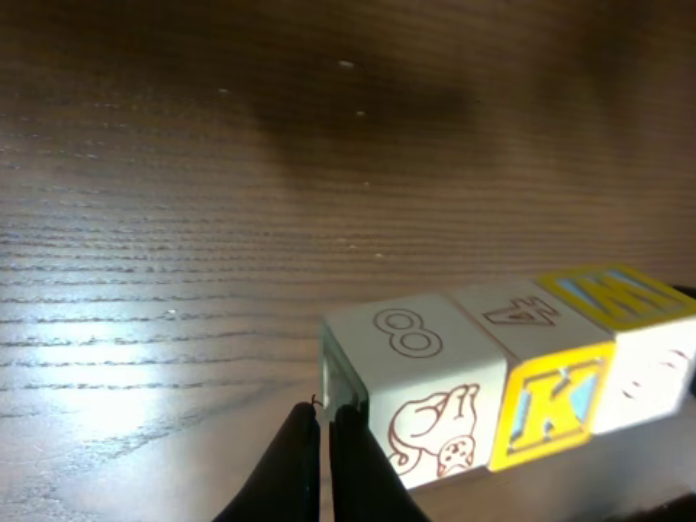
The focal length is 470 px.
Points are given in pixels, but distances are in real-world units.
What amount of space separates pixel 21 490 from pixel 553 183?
0.257m

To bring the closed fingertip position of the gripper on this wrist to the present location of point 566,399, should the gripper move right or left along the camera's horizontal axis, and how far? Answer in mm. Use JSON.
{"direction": "right", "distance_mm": 52}

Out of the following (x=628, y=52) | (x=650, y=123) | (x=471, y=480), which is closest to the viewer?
(x=628, y=52)

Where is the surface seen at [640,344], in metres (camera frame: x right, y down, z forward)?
(0.064, 0.018, 0.106)

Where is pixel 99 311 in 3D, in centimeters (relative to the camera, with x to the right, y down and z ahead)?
(-8.4, 1.7, 15.4)

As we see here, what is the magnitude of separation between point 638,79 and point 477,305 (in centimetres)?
19.2

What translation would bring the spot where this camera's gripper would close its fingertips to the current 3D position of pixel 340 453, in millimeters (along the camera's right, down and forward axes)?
(4, -4, -23)

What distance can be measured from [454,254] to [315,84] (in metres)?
0.100

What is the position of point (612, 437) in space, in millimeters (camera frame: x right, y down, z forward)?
(194, 130, 352)

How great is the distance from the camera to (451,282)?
22.3 cm

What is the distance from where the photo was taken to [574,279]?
0.407 feet

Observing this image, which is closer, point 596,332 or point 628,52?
point 596,332

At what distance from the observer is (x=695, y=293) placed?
124 millimetres

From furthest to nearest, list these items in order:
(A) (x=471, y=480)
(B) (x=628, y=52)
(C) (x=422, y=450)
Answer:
(A) (x=471, y=480), (B) (x=628, y=52), (C) (x=422, y=450)

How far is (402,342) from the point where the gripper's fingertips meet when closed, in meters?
0.024

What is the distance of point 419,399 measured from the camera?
8.7 centimetres

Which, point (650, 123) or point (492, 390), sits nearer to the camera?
point (492, 390)

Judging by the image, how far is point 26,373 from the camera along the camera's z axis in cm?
15.0

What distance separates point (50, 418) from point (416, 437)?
0.137 m

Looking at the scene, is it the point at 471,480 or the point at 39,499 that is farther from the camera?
the point at 471,480

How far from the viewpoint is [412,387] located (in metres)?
0.086

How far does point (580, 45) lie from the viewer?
0.210 meters

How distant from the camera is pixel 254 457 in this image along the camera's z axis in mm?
206

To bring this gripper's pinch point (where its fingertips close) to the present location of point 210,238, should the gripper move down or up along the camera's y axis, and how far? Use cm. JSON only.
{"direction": "up", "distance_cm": 4.2}

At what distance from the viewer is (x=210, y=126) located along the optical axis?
0.493 ft

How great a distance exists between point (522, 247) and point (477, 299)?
13.5 cm

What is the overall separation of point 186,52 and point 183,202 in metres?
0.046
